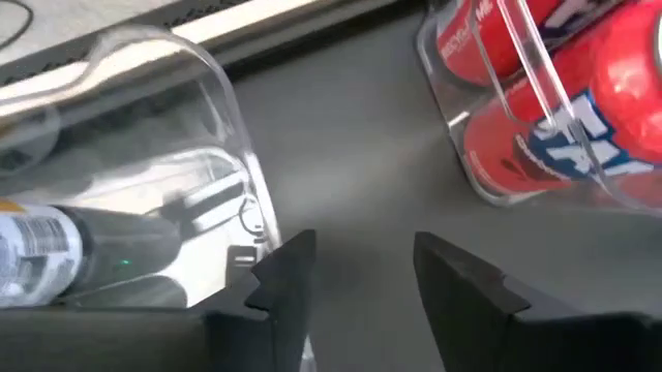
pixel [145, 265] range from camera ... 0.200 m
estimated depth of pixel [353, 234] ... 0.216 m
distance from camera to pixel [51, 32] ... 1.036 m
